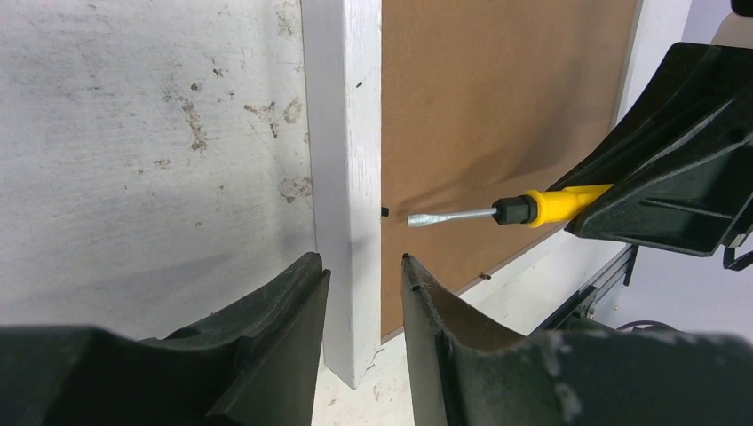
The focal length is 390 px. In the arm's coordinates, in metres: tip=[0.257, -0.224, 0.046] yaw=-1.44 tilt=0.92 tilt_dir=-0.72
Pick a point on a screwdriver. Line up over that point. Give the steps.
Screwdriver: at (535, 209)
Spot straight below the gripper: (306, 235)
Offset right in the picture ≈ 0.090 m
Offset up in the picture ≈ 0.007 m
Picture right, in the arm's axes = (cos(yaw), sin(yaw)) = (cos(-1.44), sin(-1.44)) = (0.130, -0.991)
Picture up, in the arm's axes = (-sin(yaw), cos(yaw)) = (0.991, 0.130)
Move = offset right * picture right + offset up * picture up = 0.090 * (0.130, -0.991) + 0.007 * (0.991, 0.130) = (0.019, -0.088) m
Goal = tip + move = (0.257, -0.224) + (0.019, -0.088) = (0.276, -0.312) m
Distance to move = sqrt(0.019^2 + (-0.088)^2) = 0.090 m
Already lined up (within 0.02 m)? 0.090 >= 0.02, so no
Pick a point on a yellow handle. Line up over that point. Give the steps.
Yellow handle: at (563, 203)
Spot straight below the gripper: (306, 235)
Offset right in the picture ≈ 0.106 m
Offset up in the picture ≈ 0.008 m
Picture right, in the arm's axes = (cos(yaw), sin(yaw)) = (cos(-1.44), sin(-1.44)) = (0.130, -0.991)
Picture up, in the arm's axes = (-sin(yaw), cos(yaw)) = (0.991, 0.130)
Move = offset right * picture right + offset up * picture up = 0.106 * (0.130, -0.991) + 0.008 * (0.991, 0.130) = (0.022, -0.104) m
Goal = tip + move = (0.257, -0.224) + (0.022, -0.104) = (0.279, -0.328) m
Distance to move = sqrt(0.022^2 + (-0.104)^2) = 0.106 m
Already lined up (within 0.02 m)? 0.106 >= 0.02, so no
